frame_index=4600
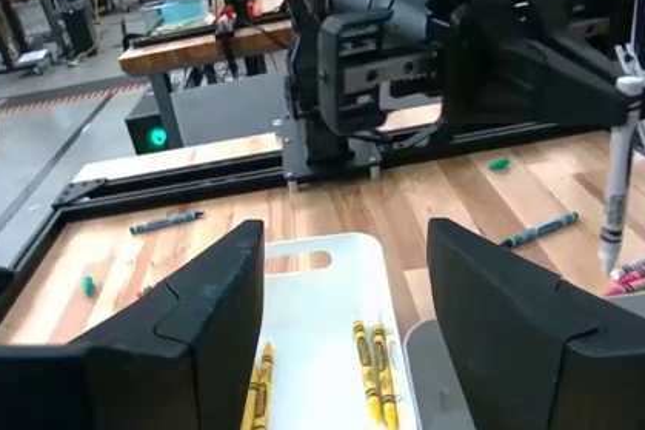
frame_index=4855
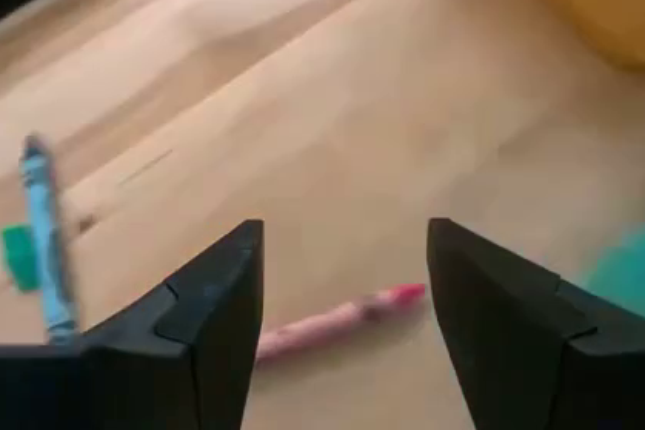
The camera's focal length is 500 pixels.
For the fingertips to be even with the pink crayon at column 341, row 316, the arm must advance 4.3 cm.
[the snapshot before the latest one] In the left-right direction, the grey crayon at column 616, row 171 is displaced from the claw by 11.8 cm right.
